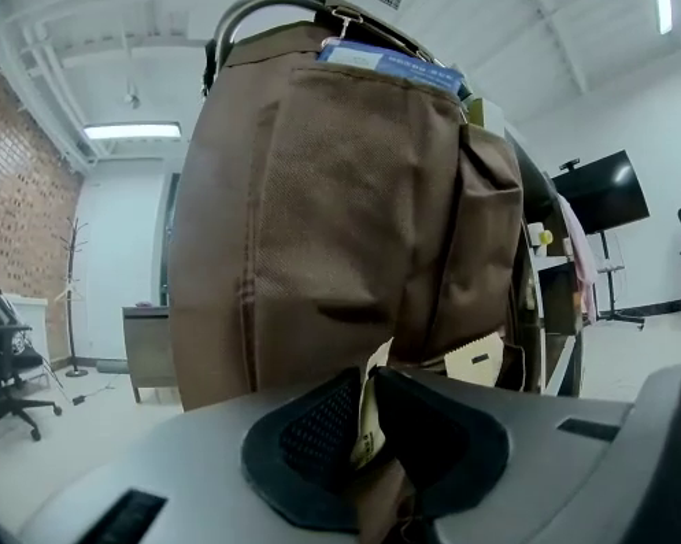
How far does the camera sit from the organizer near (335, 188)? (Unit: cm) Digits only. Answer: 9.0
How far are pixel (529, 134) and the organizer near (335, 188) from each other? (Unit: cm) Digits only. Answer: 382.1
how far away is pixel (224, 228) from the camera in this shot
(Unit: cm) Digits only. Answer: 10.7
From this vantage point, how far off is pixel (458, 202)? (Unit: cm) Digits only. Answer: 10.7
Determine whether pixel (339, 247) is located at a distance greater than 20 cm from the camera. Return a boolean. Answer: False
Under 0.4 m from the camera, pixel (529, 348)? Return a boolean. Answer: True
